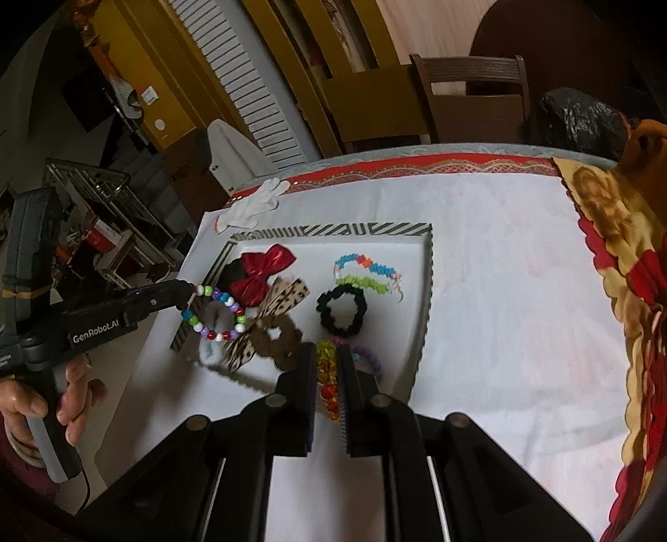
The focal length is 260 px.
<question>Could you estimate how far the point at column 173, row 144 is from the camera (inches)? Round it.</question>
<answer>I'd say 37 in.</answer>
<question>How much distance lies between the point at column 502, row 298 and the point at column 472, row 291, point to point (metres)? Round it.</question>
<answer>Looks like 0.04 m.</answer>
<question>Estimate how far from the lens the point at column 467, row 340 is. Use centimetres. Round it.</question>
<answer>The camera is 22 cm from the point at column 467, row 340.</answer>
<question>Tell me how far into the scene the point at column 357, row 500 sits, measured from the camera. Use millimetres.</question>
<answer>It's 170 mm away.</answer>
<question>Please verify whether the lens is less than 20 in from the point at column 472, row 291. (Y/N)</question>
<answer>Y.</answer>
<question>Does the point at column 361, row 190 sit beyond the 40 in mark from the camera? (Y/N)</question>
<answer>N.</answer>
